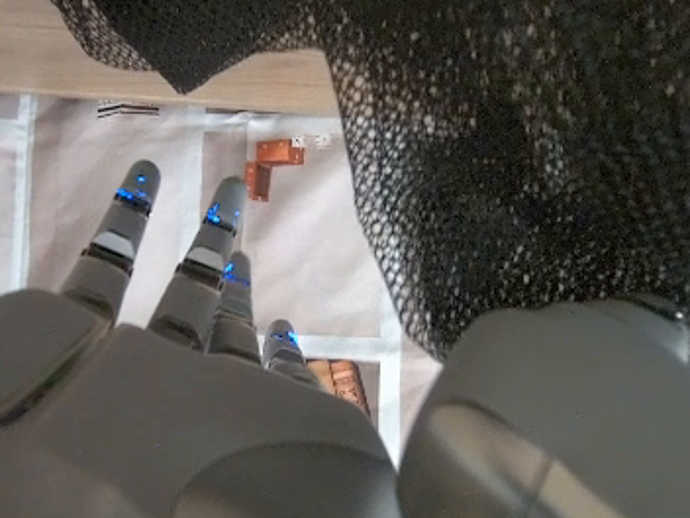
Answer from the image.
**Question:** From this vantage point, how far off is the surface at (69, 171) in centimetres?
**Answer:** 39 centimeters

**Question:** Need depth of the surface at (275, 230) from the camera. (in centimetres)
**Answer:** 41 centimeters

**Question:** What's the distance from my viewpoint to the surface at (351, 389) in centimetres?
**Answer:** 40 centimeters

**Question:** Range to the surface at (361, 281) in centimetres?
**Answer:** 41 centimeters

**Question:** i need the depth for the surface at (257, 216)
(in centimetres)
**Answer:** 40 centimeters

